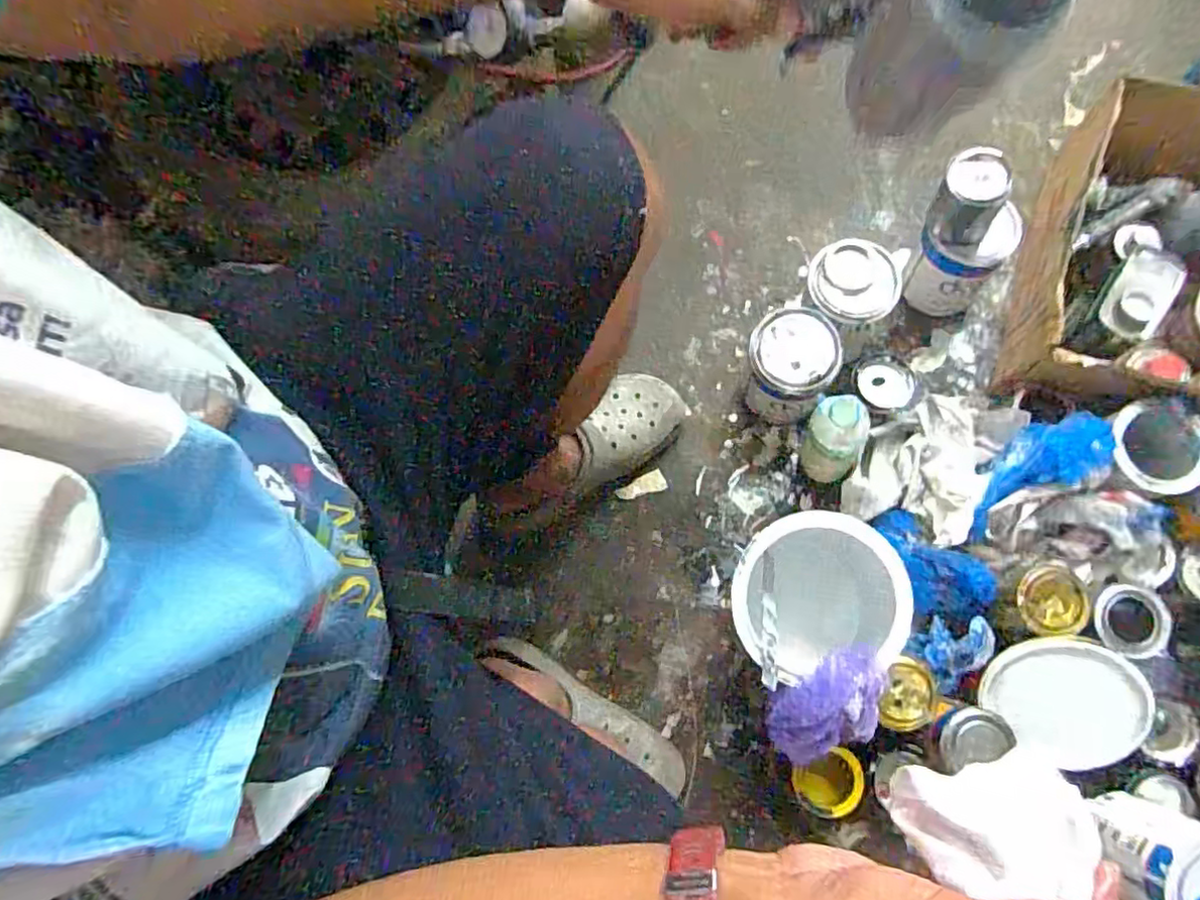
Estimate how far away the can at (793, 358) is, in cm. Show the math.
Endpoints: (793, 306), (793, 424)
Actual size ≈ 14.6 cm
Size in the image = 424 − 306 = 118 px
Focal length ≈ 630 px
Depth = focal length × actual size / size in the image = 630 × 14.6 / 118 = 77.9 cm
